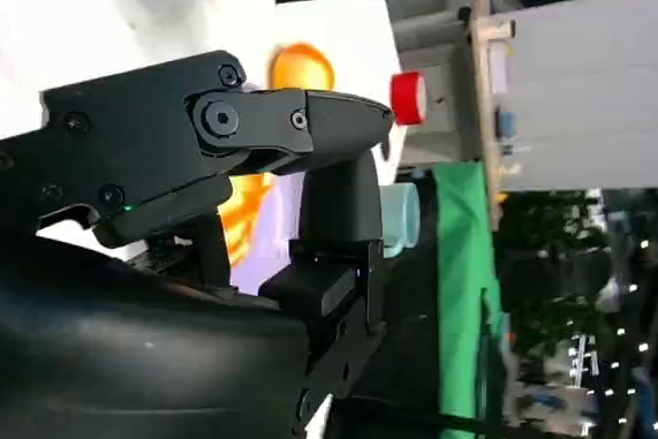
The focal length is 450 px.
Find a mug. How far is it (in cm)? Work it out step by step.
Pixel: (403, 211)
Opposite edges: (399, 183), (402, 250)
Span in pixels = sqrt((402 - 399)**2 + (250 - 183)**2) = 67 px
True span ~ 8.1 cm
Depth = focal length * true span / span in pixels = 450 * 8.1 / 67 = 54.4 cm
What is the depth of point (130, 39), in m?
0.28
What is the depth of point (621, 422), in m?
5.07
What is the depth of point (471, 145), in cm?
239.1
